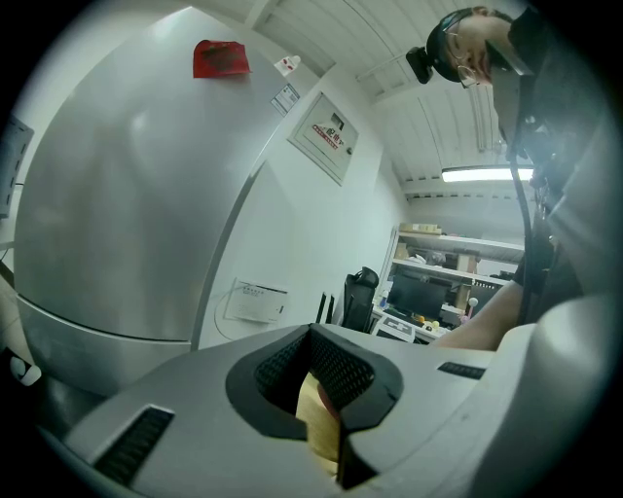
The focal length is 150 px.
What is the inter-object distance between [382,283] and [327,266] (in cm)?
136.8

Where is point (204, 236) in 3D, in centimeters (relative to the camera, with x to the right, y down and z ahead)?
(-24.4, -2.8, 29.7)

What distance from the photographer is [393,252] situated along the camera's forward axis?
78.49 inches

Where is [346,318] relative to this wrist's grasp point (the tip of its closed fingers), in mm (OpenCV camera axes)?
(281, 517, 1003)

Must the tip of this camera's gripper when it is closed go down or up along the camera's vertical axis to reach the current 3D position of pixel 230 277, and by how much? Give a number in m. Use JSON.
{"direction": "down", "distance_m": 0.083}

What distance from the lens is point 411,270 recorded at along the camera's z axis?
2.166 m

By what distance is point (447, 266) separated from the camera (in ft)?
5.819

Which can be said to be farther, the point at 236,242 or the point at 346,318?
the point at 346,318

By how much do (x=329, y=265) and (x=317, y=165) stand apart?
66.3cm

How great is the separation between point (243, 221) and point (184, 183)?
16.01 inches

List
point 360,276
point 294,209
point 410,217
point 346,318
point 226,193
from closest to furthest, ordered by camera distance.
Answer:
1. point 226,193
2. point 294,209
3. point 346,318
4. point 360,276
5. point 410,217

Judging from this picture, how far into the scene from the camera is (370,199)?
4.042 feet

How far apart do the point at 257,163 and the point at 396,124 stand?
6.155 ft

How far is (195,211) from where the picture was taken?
270 millimetres

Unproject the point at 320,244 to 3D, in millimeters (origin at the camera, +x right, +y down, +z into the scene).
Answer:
(66, -27, 945)

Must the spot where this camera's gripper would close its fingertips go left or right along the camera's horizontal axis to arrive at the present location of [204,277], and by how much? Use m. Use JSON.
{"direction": "left", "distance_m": 0.269}

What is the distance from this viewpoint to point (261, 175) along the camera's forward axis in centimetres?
65.6

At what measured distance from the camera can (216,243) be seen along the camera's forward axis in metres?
0.322

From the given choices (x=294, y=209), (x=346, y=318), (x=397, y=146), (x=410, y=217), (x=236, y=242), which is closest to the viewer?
(x=236, y=242)

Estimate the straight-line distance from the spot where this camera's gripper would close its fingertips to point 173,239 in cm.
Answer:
33.6

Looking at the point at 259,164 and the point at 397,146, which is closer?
the point at 259,164

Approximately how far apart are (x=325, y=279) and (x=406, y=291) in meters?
1.139

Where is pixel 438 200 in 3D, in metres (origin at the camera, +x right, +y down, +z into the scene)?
(2.371, -0.891, 2.142)

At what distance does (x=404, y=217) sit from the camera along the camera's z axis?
240.1 centimetres

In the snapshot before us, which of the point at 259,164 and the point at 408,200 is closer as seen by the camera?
the point at 259,164

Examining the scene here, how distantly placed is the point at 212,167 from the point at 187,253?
0.202 m

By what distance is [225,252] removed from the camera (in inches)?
24.00
